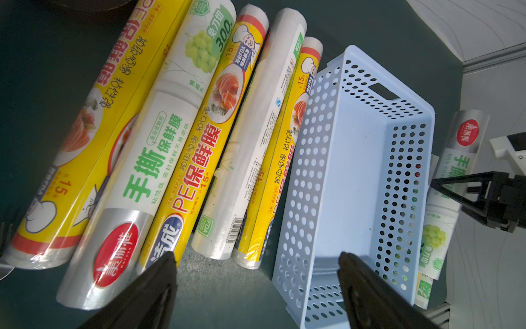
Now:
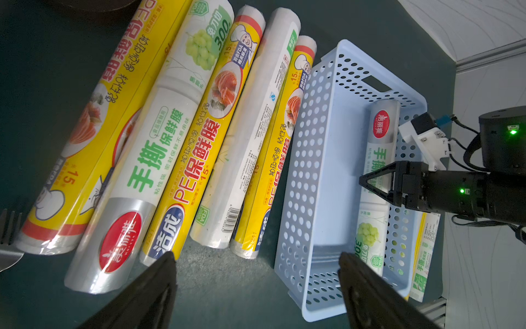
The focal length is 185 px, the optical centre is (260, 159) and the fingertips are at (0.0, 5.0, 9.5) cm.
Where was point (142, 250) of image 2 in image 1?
[138, 262]
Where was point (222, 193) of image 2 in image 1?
[225, 202]
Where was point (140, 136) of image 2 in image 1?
[137, 143]
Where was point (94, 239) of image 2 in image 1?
[88, 252]
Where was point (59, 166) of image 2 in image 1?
[50, 176]
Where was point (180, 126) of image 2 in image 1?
[179, 132]
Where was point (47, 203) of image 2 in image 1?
[38, 215]
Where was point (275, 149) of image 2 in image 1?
[281, 155]
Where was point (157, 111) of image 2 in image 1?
[154, 116]
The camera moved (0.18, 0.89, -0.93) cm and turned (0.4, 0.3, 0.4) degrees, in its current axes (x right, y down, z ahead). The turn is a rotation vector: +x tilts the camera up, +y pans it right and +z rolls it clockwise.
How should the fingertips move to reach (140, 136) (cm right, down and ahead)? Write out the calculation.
Same point in image 1: (137, 143)
Lens distortion: small
With the camera's turn undone = (137, 143) rotated by (-0.4, -0.3, -0.4) degrees = (136, 145)
Parallax in y = 145 - 136 = 9 px, too small to triangulate
Depth by eye: about 17.4 cm
Right of the camera = (x - centre x) * depth / focal length = (140 - 260) * 17.4 / 185 = -11.3 cm
Down from the camera = (y - centre y) * depth / focal length = (136 - 159) * 17.4 / 185 = -2.2 cm
Offset = (right, down, depth) - fingertips = (-11.3, -2.2, 17.4) - (0.0, 5.0, 9.5) = (-11.3, -7.2, 7.9) cm
Between the fingers? no
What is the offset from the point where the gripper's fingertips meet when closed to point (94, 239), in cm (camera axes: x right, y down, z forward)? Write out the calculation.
Same point in image 1: (88, 252)
Lens distortion: small
With the camera's turn undone = (88, 252) rotated by (-0.4, -0.3, -0.4) degrees = (86, 255)
Parallax in y = 255 - 239 = 16 px
Pixels from centre = 255 - 159 = 96 px
Depth = (focal length * move down - pixels from centre * move ahead) / parallax = (185 * 0.89 - 96 * (-0.93)) / 16 = (164.65 - (-89.28)) / 16 = 253.93 / 16 = 15.9 cm
Right of the camera: about -14.3 cm
Down from the camera: about 6.5 cm
Offset = (right, down, depth) - fingertips = (-14.3, 6.5, 15.9) - (0.0, 5.0, 9.5) = (-14.3, 1.5, 6.4) cm
Between the fingers? no
